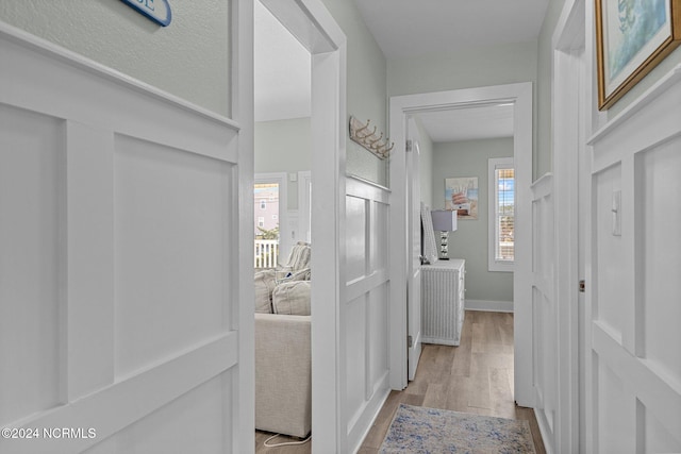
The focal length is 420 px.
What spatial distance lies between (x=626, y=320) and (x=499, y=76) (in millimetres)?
2197

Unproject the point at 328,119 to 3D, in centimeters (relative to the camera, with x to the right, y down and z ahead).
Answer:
(-6, -51, 198)

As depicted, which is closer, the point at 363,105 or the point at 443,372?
the point at 363,105

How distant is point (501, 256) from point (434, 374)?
3.10m

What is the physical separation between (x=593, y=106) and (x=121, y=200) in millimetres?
1457

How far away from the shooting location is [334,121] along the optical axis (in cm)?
197

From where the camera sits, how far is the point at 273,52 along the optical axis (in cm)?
336

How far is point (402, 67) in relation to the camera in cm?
304

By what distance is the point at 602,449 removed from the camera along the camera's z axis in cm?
131

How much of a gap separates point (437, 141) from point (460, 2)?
3885 mm

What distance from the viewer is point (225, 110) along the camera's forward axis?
108 cm

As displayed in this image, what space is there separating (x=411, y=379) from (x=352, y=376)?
113 cm

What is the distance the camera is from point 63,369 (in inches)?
25.7

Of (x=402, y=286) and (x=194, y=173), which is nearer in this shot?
(x=194, y=173)

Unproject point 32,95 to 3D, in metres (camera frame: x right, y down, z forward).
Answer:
(-0.45, -0.19, 0.60)

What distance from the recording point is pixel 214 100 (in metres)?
1.04

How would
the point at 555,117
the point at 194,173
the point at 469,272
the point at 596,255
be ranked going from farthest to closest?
1. the point at 469,272
2. the point at 555,117
3. the point at 596,255
4. the point at 194,173

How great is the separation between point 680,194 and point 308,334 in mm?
1836

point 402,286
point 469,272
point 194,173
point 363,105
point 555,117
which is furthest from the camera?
point 469,272

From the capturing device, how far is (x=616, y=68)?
1.13 metres

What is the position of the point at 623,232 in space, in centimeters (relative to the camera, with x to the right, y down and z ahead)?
(75, 1, 110)

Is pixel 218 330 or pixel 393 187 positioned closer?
pixel 218 330

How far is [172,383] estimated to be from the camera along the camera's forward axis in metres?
0.89
